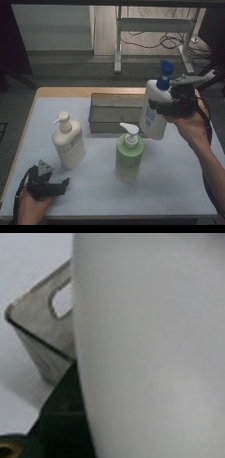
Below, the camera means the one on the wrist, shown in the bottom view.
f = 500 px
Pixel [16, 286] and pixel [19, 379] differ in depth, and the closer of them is pixel [19, 379].
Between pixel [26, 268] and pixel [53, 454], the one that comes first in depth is pixel [53, 454].
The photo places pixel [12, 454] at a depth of 8.4 cm.
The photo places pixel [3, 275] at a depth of 49.6 cm.
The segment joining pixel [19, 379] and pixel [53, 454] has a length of 33.4 cm.
